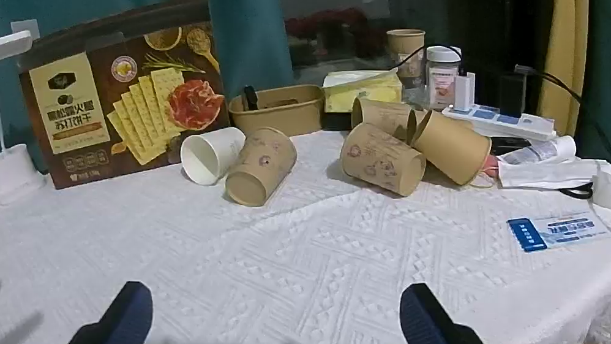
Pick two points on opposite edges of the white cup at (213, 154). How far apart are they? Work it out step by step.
True size ≈ 6.6 cm
Edge pixels: (209, 132), (219, 180)
Apparent size = √((219 - 209)² + (180 - 132)²) = 49 px
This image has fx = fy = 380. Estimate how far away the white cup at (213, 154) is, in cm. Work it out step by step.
Depth = focal length · true size / apparent size = 380 · 6.6 / 49 = 51.2 cm
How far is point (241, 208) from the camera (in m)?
0.456
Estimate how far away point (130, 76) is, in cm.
52.8
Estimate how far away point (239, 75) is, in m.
0.672
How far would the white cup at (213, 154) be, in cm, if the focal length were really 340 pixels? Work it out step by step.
Depth = focal length · true size / apparent size = 340 · 6.6 / 49 = 45.8 cm
